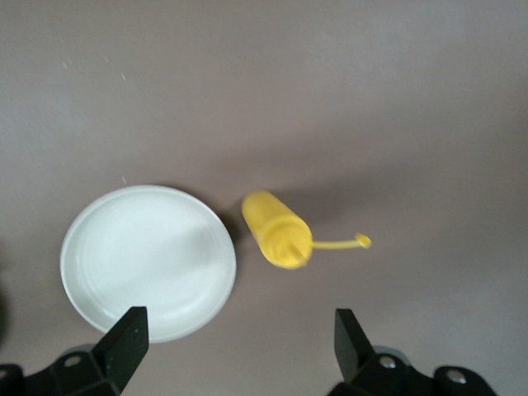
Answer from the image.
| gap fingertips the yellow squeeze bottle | 142 millimeters |
